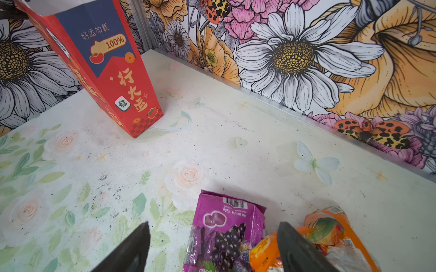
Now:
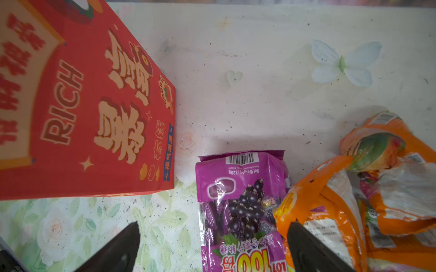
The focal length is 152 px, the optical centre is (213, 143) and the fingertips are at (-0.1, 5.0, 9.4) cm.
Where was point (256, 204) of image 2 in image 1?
[236, 243]
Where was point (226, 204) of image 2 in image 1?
[213, 234]
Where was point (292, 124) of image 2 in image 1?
[274, 192]
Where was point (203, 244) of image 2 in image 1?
[186, 263]
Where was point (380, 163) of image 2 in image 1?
[328, 240]
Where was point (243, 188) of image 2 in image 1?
[231, 226]
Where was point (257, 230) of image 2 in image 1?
[232, 267]
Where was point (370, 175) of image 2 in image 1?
[322, 249]
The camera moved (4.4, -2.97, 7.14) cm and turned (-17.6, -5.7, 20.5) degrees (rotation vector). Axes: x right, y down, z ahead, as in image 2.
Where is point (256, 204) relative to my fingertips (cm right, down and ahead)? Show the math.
In image 1: (236, 243)
Lens distortion: small, but non-square pixels can throw off triangulation
Depth ~ 20.6 cm
Right of the camera ~ 5.8 cm
Down from the camera ~ 7.7 cm
From the fingertips = (right, down, depth) - fingertips = (5.8, 7.7, 20.6) - (-0.1, 5.0, 9.4) = (5.9, 2.7, 11.2) cm
Between the fingers? no
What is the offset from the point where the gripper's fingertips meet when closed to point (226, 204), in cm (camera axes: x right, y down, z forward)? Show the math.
In image 1: (213, 234)
Lens distortion: small
With the camera's turn undone = (213, 234) rotated by (17.6, 5.7, -20.5) degrees = (248, 173)
Shift in y = 173 - 204 = -31 px
Pixels from centre = 173 - 143 = 30 px
Depth = (focal length * move down - pixels from centre * move ahead) / shift = (152 * (-2.97) - 30 * 7.14) / (-31) = (-451.44 - 214.2) / (-31) = -665.64 / (-31) = 21.5 cm
Right of the camera ~ 1.8 cm
Down from the camera ~ 7.9 cm
From the fingertips = (right, down, depth) - fingertips = (1.8, 7.9, 21.5) - (-0.1, 5.0, 9.4) = (1.9, 2.9, 12.1) cm
Between the fingers? no
